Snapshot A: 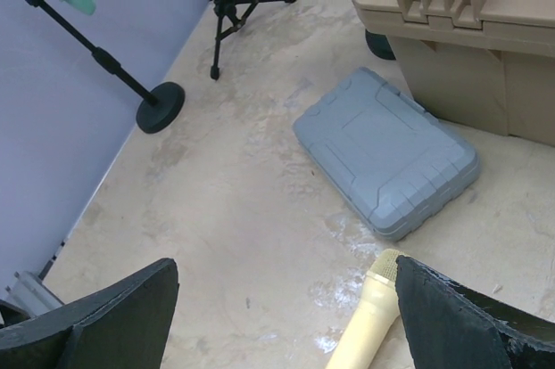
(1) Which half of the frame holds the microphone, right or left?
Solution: Right.
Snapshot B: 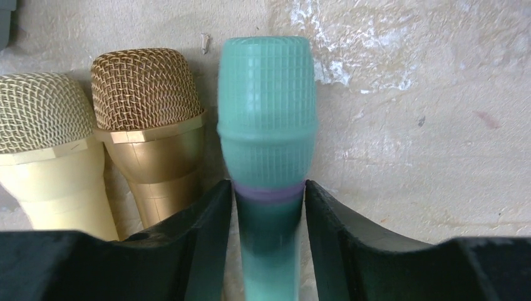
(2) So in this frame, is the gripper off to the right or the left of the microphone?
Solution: Right.
